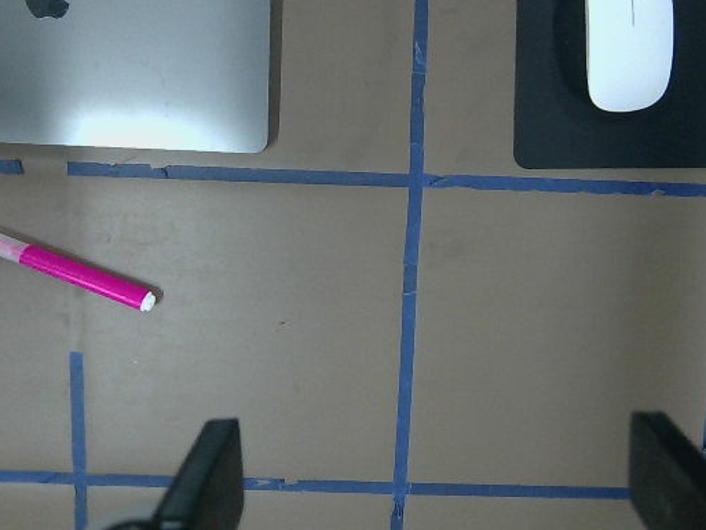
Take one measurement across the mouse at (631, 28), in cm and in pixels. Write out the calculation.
Real size: about 5.9 cm
Edge pixels: (586, 28), (673, 28)
Size in the image = 673 - 586 = 87 px
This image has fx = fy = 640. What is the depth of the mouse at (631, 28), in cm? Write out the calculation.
Depth = focal length * real size / size in the image = 640 * 5.9 / 87 = 43.4 cm
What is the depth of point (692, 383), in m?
0.488
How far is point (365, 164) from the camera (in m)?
0.462
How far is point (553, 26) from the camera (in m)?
0.452
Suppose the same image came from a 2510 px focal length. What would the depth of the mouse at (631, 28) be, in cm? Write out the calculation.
Depth = focal length * real size / size in the image = 2510 * 5.9 / 87 = 170.2 cm
